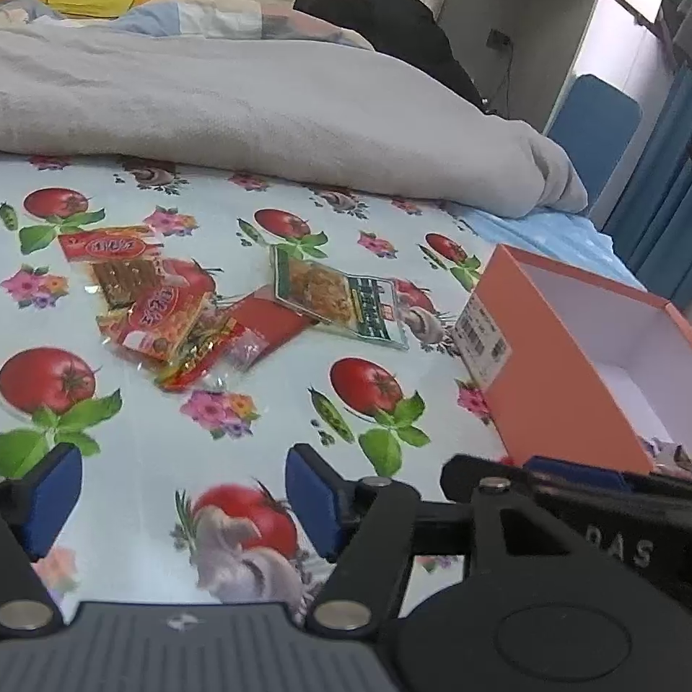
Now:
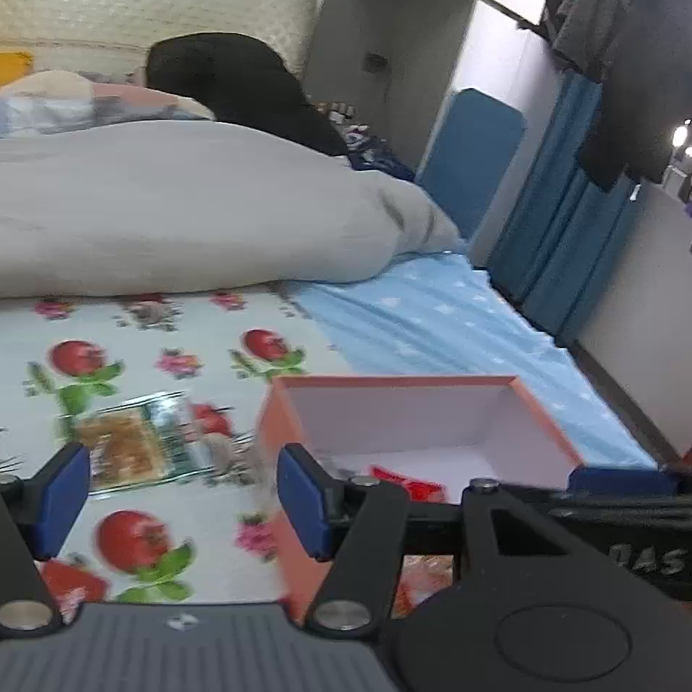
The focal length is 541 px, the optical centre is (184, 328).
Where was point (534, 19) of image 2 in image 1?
[650, 16]
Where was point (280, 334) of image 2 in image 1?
[456, 242]
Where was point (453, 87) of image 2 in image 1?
[573, 71]
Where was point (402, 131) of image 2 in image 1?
[523, 108]
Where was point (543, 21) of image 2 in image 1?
[659, 20]
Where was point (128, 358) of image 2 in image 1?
[329, 232]
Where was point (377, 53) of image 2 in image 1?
[501, 30]
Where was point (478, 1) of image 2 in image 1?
out of view
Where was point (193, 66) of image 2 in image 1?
[350, 7]
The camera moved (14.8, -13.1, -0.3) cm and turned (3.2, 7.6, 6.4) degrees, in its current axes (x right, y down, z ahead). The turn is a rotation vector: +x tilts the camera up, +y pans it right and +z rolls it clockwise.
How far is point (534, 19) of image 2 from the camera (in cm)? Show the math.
Same point in image 1: (650, 16)
Lens distortion: too large to triangulate
Depth ~ 159.7 cm
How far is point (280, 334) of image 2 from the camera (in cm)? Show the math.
Same point in image 1: (456, 242)
Lens distortion: too large to triangulate
Depth ~ 76.2 cm
